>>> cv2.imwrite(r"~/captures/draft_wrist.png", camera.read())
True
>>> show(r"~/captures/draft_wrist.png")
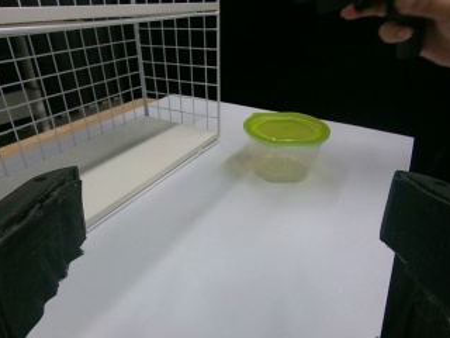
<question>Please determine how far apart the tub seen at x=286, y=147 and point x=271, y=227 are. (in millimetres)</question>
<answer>~94 mm</answer>
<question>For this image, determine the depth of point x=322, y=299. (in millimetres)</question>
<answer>~241 mm</answer>
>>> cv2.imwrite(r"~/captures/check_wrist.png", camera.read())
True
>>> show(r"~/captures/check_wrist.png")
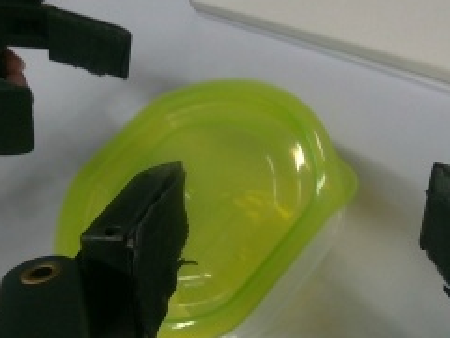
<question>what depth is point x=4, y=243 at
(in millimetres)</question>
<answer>~266 mm</answer>
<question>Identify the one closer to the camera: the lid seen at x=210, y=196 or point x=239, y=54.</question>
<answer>the lid seen at x=210, y=196</answer>
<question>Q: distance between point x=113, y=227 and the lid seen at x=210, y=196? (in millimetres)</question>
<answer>~80 mm</answer>
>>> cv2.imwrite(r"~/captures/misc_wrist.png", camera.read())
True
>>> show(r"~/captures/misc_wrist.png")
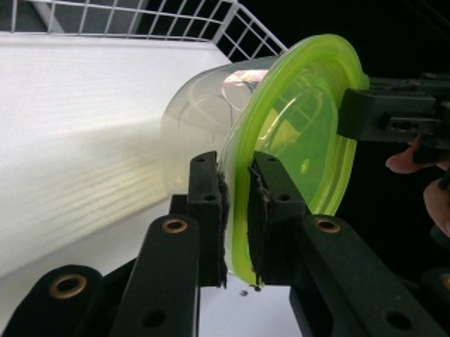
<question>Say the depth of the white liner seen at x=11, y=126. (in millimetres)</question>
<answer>~158 mm</answer>
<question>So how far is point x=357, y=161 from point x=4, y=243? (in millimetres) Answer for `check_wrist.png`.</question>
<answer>~220 mm</answer>
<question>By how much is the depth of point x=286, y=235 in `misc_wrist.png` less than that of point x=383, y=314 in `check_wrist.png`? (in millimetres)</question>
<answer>75 mm</answer>
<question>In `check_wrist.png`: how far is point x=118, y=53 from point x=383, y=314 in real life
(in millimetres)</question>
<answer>~163 mm</answer>
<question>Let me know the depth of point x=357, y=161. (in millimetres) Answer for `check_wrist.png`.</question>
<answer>~196 mm</answer>
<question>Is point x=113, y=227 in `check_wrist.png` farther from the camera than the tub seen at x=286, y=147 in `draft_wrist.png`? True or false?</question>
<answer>false</answer>
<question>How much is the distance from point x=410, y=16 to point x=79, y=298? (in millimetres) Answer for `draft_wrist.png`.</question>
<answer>~395 mm</answer>
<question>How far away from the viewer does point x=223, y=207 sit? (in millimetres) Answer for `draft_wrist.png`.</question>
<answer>~342 mm</answer>
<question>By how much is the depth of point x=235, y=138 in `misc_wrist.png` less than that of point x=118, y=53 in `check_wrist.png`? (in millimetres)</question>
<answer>91 mm</answer>
